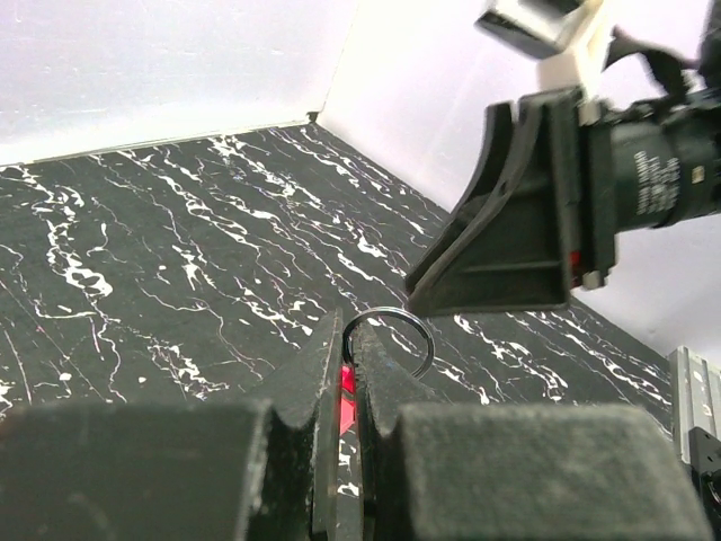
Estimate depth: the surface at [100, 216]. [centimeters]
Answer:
Roughly 43.3 centimeters.
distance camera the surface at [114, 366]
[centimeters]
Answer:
32.2 centimeters.
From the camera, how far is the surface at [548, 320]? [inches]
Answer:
The depth is 23.6 inches.
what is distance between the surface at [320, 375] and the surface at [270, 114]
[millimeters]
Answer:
It comes to 740 millimeters.
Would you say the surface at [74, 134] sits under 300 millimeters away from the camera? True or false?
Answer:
False.
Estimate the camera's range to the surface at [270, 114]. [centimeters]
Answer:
It's 75.8 centimeters away.
